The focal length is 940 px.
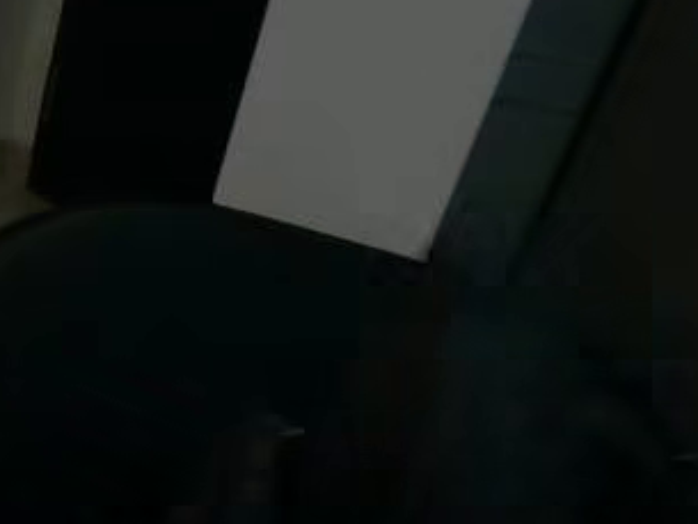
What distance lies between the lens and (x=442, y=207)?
550 millimetres

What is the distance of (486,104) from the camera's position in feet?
1.720

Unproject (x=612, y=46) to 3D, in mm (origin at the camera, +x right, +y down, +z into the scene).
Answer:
(165, -134, 588)

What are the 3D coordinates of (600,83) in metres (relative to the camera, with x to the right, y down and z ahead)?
(0.161, -0.114, 0.601)

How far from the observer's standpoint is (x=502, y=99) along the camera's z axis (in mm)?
531

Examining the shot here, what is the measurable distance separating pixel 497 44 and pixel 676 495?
0.459 metres

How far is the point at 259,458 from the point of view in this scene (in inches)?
3.40

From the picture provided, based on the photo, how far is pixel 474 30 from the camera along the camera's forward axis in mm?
521

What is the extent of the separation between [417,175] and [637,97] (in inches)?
6.15

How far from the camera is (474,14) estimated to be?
520 mm

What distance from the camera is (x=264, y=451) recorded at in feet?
0.287

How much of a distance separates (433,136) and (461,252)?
75 mm

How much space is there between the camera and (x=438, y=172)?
0.544 meters

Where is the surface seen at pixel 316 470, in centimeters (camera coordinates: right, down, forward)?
(-0.3, 1.9, 8.2)

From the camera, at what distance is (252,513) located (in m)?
0.080
